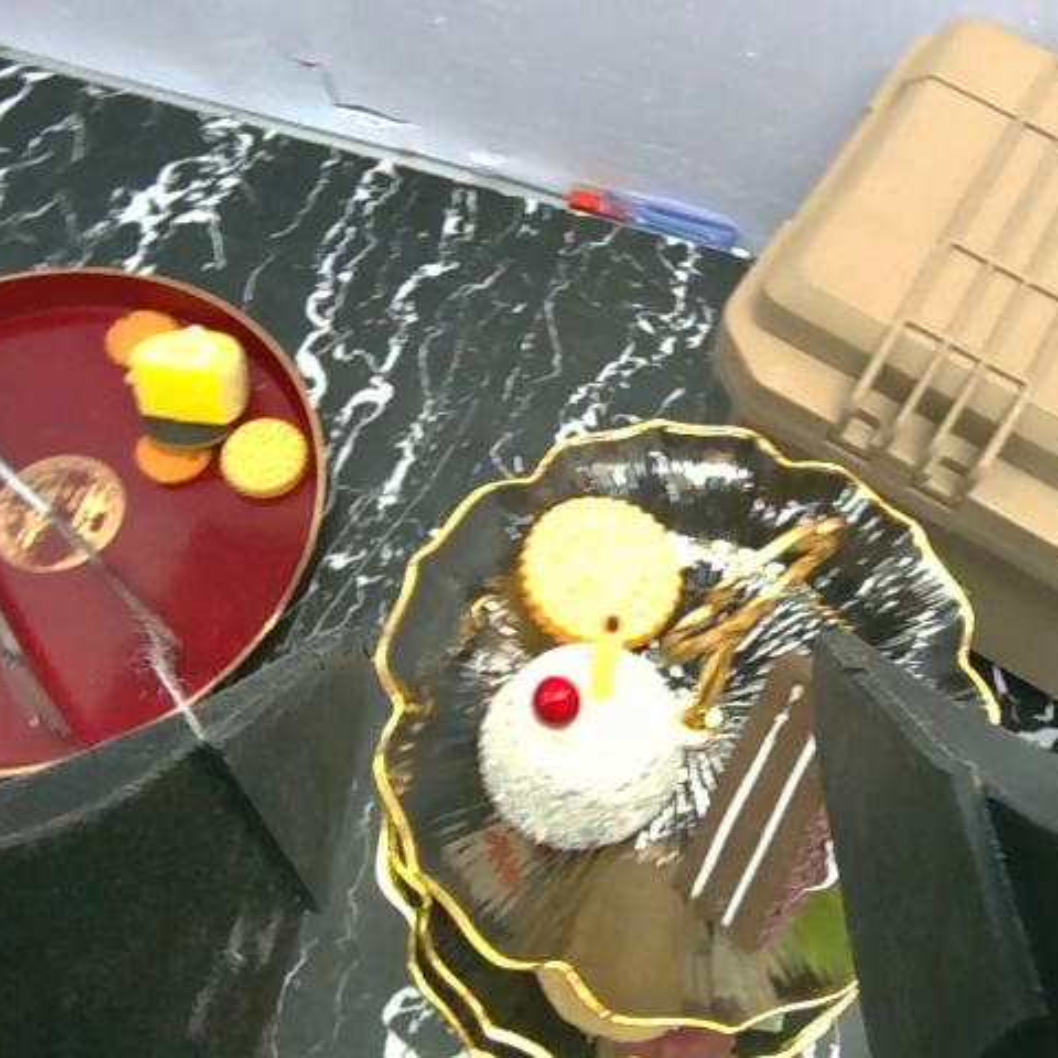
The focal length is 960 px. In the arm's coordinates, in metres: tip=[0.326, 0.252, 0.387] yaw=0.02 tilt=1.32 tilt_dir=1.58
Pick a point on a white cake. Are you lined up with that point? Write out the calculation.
White cake: at (585, 748)
Spot straight below the gripper: (578, 781)
Error right in the picture: about 0.002 m
Error up in the picture: about 0.008 m
Picture right, in the arm's axes = (cos(yaw), sin(yaw)) = (cos(0.02), sin(0.02)) = (1.000, 0.020)
Picture up, in the arm's axes = (-sin(yaw), cos(yaw)) = (-0.020, 1.000)
Move = error right * picture right + error up * picture up = 0.002 * (1.000, 0.020) + 0.008 * (-0.020, 1.000) = (0.002, 0.008) m
New position = tip + move = (0.326, 0.252) + (0.002, 0.008) = (0.328, 0.260) m
Length of the move = sqrt(0.002^2 + 0.008^2) = 0.008 m
Lined up (within 0.02 m)? 0.008 < 0.02, so yes
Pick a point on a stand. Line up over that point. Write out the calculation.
Stand: at (878, 596)
Spot straight below the gripper: (578, 781)
Error right in the picture: about 0.087 m
Error up in the picture: about 0.056 m
Picture right, in the arm's axes = (cos(yaw), sin(yaw)) = (cos(0.02), sin(0.02)) = (1.000, 0.020)
Picture up, in the arm's axes = (-sin(yaw), cos(yaw)) = (-0.020, 1.000)
Move = error right * picture right + error up * picture up = 0.087 * (1.000, 0.020) + 0.056 * (-0.020, 1.000) = (0.086, 0.058) m
New position = tip + move = (0.326, 0.252) + (0.086, 0.058) = (0.412, 0.310) m
Length of the move = sqrt(0.086^2 + 0.058^2) = 0.104 m
Lined up before the move (within 0.02 m)? 0.104 >= 0.02, so no
